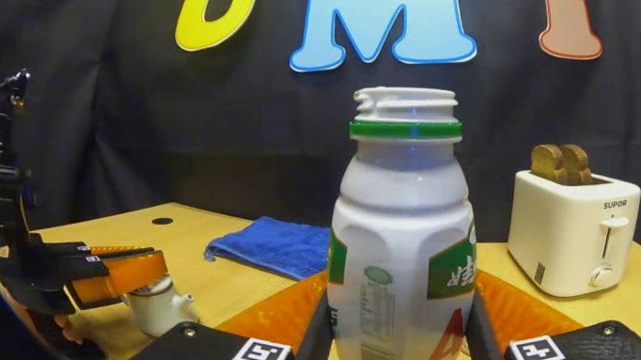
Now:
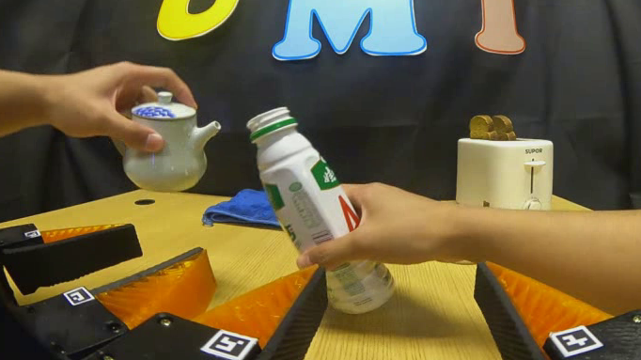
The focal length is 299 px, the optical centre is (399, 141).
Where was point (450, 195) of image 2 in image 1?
[501, 235]
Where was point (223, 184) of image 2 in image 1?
[248, 206]
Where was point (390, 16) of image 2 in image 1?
[429, 13]
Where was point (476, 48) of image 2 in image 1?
[540, 52]
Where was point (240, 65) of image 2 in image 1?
[257, 78]
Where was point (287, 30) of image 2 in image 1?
[306, 35]
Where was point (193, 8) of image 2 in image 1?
[209, 15]
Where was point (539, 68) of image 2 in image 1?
[619, 77]
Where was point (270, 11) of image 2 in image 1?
[288, 14]
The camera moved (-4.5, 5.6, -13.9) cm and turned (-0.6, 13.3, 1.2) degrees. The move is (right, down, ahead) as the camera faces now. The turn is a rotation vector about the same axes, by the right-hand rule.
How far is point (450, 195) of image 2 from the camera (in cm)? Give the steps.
Same point in image 1: (501, 235)
Lens distortion: too large to triangulate
Estimated depth ≈ 68.6 cm
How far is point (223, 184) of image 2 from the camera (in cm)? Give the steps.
Same point in image 1: (248, 206)
Lens distortion: too large to triangulate
Estimated depth ≈ 64.5 cm
